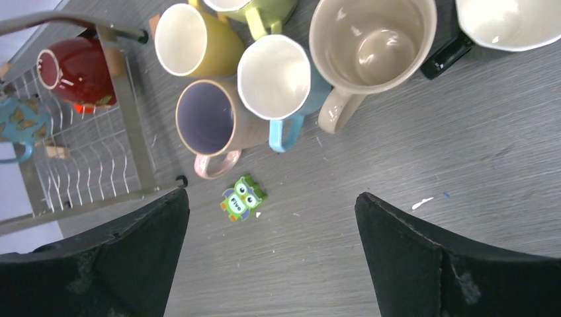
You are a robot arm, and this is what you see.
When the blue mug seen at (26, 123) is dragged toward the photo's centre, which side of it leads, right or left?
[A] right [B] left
A
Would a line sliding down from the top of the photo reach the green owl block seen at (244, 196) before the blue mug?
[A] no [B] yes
A
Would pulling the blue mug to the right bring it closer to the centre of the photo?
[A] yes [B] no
A
